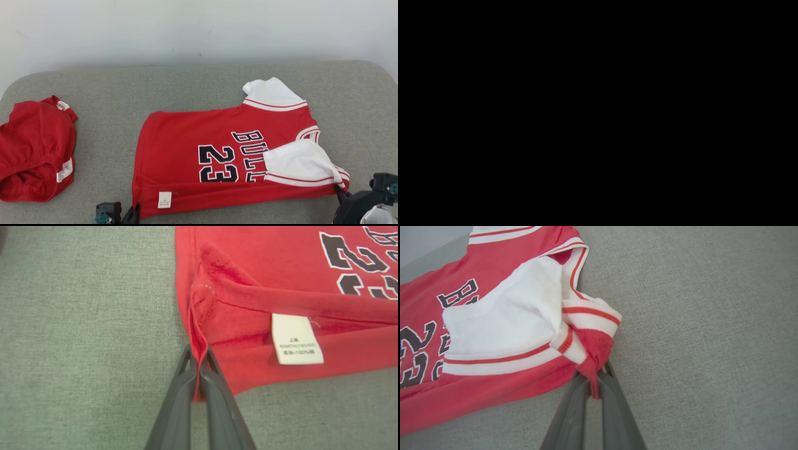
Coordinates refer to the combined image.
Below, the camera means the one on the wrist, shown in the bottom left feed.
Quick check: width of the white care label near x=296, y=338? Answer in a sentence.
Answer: That'd be about 28 millimeters.
